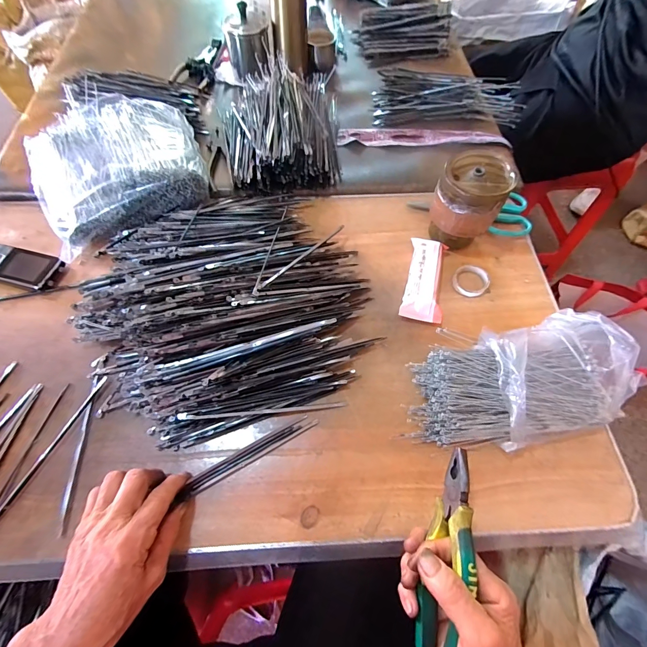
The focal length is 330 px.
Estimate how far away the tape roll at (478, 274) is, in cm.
45.3
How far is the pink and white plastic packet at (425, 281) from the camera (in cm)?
43.9
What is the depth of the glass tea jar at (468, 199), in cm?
44.5
